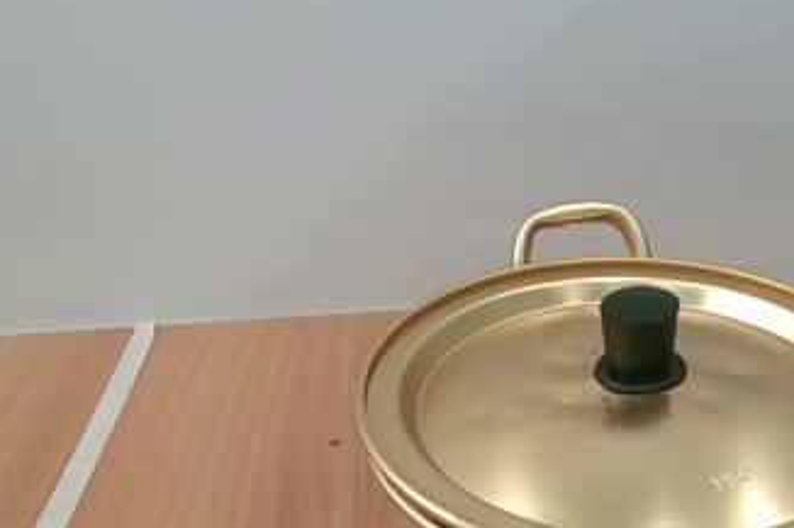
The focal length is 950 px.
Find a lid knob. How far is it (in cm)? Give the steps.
Position in the image: (639, 363)
Endpoints: (640, 285), (640, 392)
Span in the image = 392 - 285 = 107 px
Physical span ≈ 3.1 cm
Depth = focal length × physical span / span in the image = 950 × 3.1 / 107 = 27.5 cm
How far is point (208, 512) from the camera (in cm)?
35.8
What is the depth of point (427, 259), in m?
0.483
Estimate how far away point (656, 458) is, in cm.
25.5
